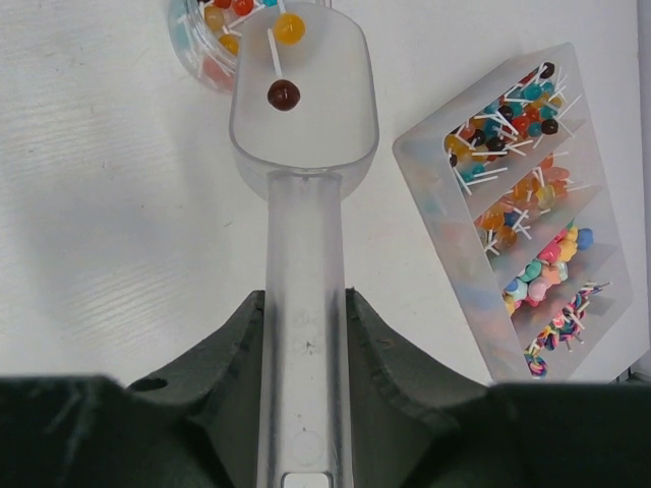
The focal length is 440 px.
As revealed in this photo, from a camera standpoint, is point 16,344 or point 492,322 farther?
point 492,322

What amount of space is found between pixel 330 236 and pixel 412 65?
27.9 cm

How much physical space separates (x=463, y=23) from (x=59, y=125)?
1.102ft

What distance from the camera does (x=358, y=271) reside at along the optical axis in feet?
1.20

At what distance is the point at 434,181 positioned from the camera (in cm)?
35.0

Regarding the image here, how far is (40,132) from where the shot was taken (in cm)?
24.4

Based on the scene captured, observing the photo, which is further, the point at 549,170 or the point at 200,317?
the point at 549,170

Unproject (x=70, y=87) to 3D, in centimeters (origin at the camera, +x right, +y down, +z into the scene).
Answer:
(-14.8, -9.1, 24.9)

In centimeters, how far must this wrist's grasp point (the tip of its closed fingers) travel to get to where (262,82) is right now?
8.8

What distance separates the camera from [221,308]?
310 millimetres

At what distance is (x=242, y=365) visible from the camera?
89 mm

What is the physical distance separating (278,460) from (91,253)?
212mm

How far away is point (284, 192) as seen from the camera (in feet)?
0.49

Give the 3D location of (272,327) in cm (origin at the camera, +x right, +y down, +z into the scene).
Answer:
(-1.5, 2.4, 12.5)

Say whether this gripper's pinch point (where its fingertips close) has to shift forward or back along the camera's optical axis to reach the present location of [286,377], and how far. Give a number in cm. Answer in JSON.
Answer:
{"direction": "back", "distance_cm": 3.4}

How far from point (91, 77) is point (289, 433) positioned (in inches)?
9.56

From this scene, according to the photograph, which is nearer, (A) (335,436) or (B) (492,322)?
(A) (335,436)

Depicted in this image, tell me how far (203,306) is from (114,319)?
58mm

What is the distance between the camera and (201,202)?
0.29 metres

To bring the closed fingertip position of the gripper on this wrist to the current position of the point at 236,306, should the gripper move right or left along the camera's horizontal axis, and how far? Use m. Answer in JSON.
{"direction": "left", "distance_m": 0.058}

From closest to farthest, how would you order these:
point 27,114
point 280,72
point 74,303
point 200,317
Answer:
1. point 280,72
2. point 27,114
3. point 74,303
4. point 200,317

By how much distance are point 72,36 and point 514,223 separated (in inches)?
14.63

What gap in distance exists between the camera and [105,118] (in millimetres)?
260

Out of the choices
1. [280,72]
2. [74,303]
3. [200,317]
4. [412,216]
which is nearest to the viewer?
[280,72]

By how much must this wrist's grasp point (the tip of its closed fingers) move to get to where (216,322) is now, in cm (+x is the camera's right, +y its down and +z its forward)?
(-7.1, 3.7, 16.0)

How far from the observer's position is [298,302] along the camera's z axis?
127mm

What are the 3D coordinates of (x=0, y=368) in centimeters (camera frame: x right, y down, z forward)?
(-19.0, 7.3, 24.7)
